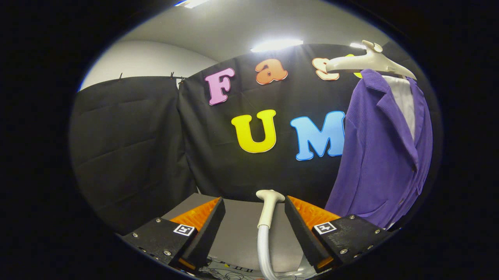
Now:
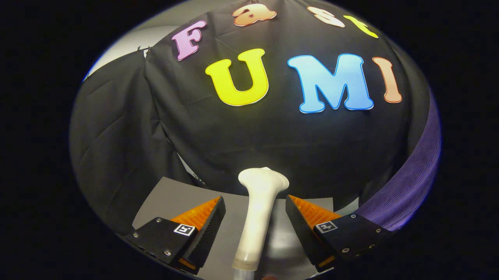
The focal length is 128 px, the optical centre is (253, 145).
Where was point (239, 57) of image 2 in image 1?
[257, 115]
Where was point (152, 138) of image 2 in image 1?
[176, 164]
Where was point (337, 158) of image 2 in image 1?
[323, 193]
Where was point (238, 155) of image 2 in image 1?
[246, 189]
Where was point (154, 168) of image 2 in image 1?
[171, 188]
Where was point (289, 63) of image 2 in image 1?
[291, 123]
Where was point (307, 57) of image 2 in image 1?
[304, 118]
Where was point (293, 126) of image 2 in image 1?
[290, 169]
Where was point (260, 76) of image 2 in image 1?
[271, 132]
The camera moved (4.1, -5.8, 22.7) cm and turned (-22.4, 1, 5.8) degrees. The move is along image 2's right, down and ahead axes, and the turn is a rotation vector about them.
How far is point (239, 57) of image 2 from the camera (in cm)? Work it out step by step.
Match in image 1: (257, 115)
Lens distortion: too large to triangulate
Depth by eye ≈ 45.6 cm
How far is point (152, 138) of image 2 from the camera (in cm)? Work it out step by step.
Match in image 1: (176, 164)
Lens distortion: too large to triangulate
Depth by eye ≈ 65.0 cm
